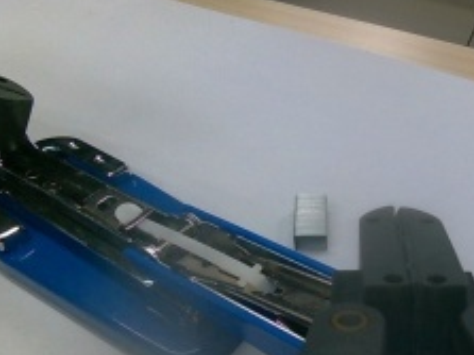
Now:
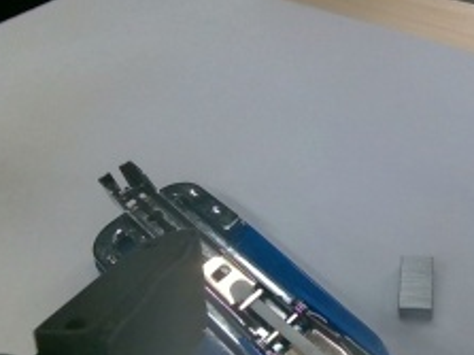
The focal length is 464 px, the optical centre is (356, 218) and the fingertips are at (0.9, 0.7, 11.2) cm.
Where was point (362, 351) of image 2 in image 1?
[254, 244]
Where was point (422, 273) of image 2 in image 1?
[316, 208]
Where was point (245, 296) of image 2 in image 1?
[132, 218]
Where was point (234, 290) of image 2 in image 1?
[120, 214]
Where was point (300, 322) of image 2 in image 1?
[191, 232]
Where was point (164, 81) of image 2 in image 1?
[41, 60]
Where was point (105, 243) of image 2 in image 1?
out of view
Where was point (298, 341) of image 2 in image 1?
[189, 245]
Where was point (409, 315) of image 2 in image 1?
[305, 244]
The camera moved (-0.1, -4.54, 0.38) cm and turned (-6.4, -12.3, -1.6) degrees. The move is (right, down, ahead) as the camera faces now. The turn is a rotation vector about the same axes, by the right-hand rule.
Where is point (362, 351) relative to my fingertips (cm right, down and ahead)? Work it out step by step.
Match in image 1: (254, 244)
Lens distortion: small
With the camera's turn undone = (254, 244) rotated by (6.4, 12.3, 1.6) degrees = (355, 191)
Parallax in y = 191 - 351 = -160 px
Pixels from centre = 191 - 218 = -27 px
Depth = (focal length × move down - pixels from centre × move ahead) / parallax = (464 × (-4.54) - (-27) × 0.38) / (-160) = (-2106.56 - (-10.26)) / (-160) = -2096.3 / (-160) = 13.1 cm
Right of the camera = (x - centre x) × depth / focal length = (362 - 356) × 13.1 / 464 = 0.2 cm
Down from the camera = (y - centre y) × depth / focal length = (351 - 218) × 13.1 / 464 = 3.8 cm
Offset = (right, down, depth) - fingertips = (0.2, 3.8, 13.1) - (0.9, 0.7, 11.2) = (-0.7, 3.1, 1.9) cm
Between the fingers? no
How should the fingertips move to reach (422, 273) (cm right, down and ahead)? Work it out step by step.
Match in image 1: (316, 208)
Lens distortion: small
With the camera's turn undone = (316, 208) rotated by (6.4, 12.3, 1.6) degrees = (417, 156)
Parallax in y = 156 - 273 = -117 px
Pixels from centre = 156 - 218 = -62 px
Depth = (focal length × move down - pixels from centre × move ahead) / parallax = (464 × (-4.54) - (-62) × 0.38) / (-117) = (-2106.56 - (-23.56)) / (-117) = -2083 / (-117) = 17.8 cm
Right of the camera = (x - centre x) × depth / focal length = (422 - 356) × 17.8 / 464 = 2.5 cm
Down from the camera = (y - centre y) × depth / focal length = (273 - 218) × 17.8 / 464 = 2.1 cm
Offset = (right, down, depth) - fingertips = (2.5, 2.1, 17.8) - (0.9, 0.7, 11.2) = (1.6, 1.4, 6.6) cm
Between the fingers? no
